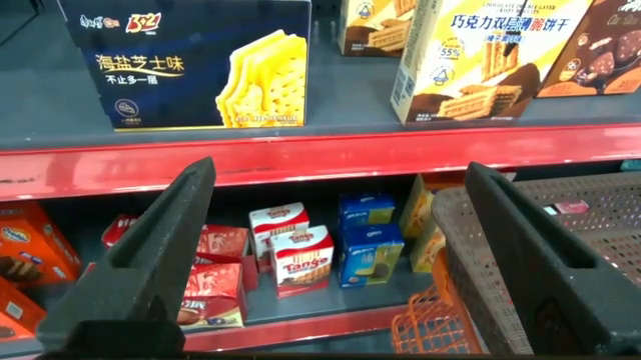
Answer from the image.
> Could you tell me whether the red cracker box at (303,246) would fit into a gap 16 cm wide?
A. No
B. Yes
B.
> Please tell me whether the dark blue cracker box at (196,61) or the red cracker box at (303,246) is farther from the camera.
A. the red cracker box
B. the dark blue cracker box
A.
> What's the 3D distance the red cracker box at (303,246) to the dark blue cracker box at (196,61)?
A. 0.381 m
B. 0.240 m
A.
